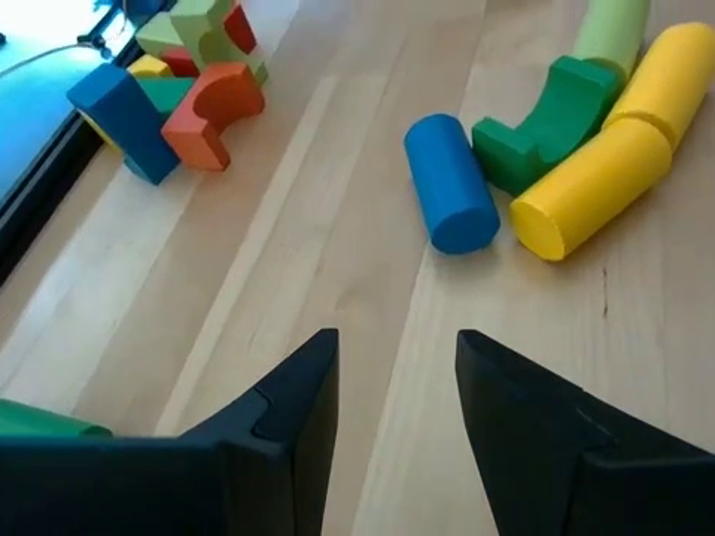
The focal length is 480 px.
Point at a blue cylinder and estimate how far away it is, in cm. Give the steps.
Location: (462, 221)
Opposite edges: (417, 195), (482, 173)
Span in pixels = √((482 − 417)² + (195 − 173)²) = 69 px
Actual span ≈ 2.8 cm
Distance = focal length × actual span / span in pixels = 480 × 2.8 / 69 = 19.5 cm
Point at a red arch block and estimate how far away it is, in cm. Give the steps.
Location: (224, 99)
Opposite edges: (183, 163), (249, 70)
Span in pixels = √((249 − 183)² + (163 − 70)²) = 114 px
Actual span ≈ 6.9 cm
Distance = focal length × actual span / span in pixels = 480 × 6.9 / 114 = 29.1 cm
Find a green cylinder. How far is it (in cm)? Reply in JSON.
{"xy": [2, 417], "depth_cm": 19.3}
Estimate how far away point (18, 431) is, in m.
0.19
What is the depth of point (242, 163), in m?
0.28
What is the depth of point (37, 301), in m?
0.27
